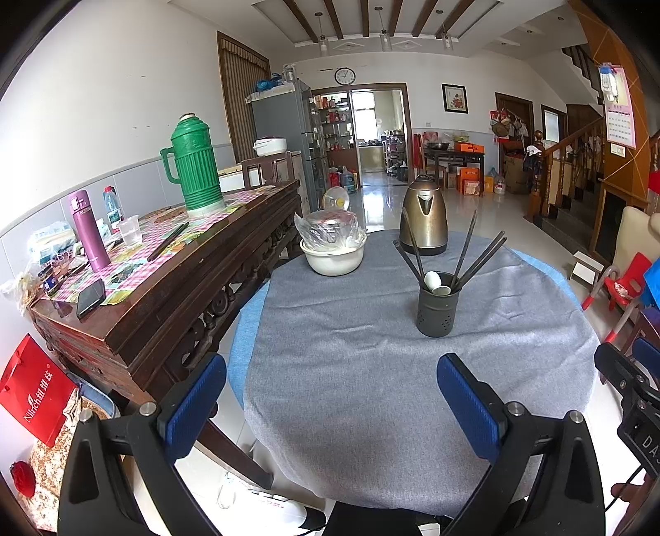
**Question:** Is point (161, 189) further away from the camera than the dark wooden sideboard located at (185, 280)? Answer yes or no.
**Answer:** yes

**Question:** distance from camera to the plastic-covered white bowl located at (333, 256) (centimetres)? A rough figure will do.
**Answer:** 64 cm

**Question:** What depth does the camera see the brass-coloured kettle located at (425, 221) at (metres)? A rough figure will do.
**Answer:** 0.68 m

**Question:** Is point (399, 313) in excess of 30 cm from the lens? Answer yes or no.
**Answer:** yes

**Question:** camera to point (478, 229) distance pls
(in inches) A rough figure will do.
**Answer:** 94 in

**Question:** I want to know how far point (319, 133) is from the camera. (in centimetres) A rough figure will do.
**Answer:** 350 cm

